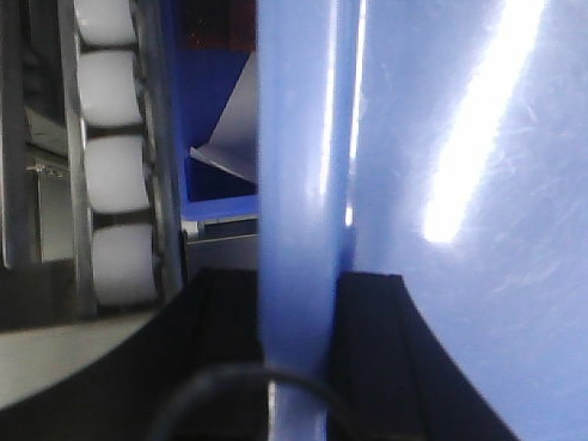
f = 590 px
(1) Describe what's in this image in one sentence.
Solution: A close-up wrist view with dark gripper fingers at the bottom against a shiny blue surface with a raised edge, and a column of white rollers in a metal rail on the left.
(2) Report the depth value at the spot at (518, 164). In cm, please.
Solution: It's 14.9 cm away.
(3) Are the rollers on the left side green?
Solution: No, they're white.
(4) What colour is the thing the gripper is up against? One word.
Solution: Blue
